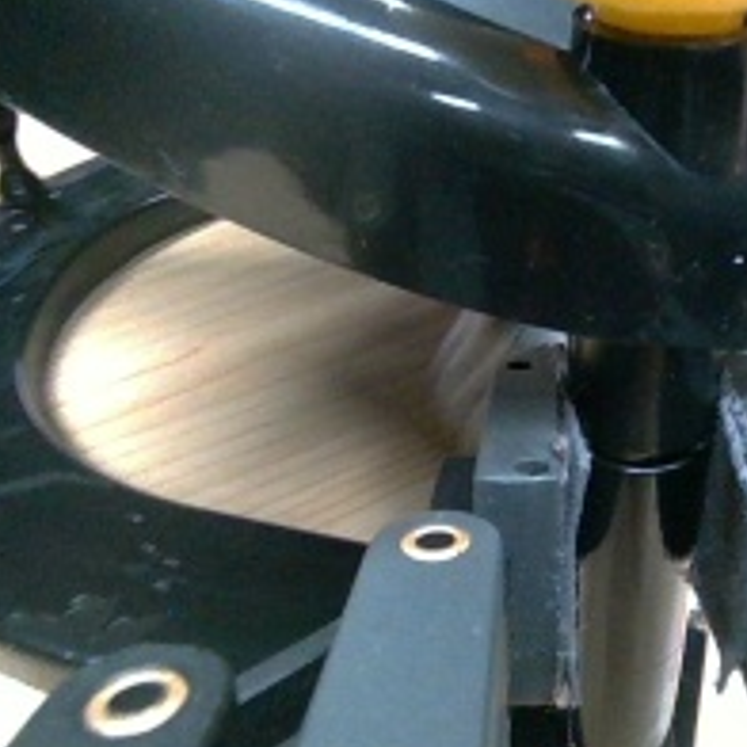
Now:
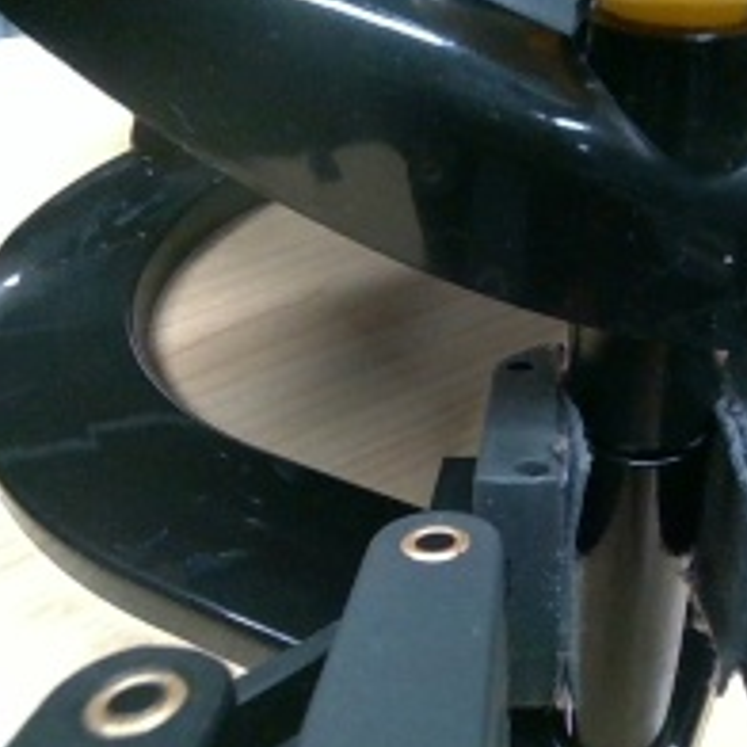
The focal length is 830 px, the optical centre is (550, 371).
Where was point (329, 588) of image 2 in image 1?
hidden
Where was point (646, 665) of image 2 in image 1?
on the gripper
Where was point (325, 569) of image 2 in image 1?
hidden
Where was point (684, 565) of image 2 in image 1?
on the gripper
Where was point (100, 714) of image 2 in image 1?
on the gripper
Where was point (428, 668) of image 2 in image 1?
on the gripper
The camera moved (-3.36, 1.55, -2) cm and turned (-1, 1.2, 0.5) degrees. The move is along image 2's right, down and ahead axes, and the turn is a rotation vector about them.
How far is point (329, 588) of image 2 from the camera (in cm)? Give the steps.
In image 1: hidden, so can't triangulate
Estimated depth ≈ 14.7 cm
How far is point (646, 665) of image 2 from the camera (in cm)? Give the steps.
In image 1: it moves with the camera, so can't triangulate
Estimated depth ≈ 9.9 cm
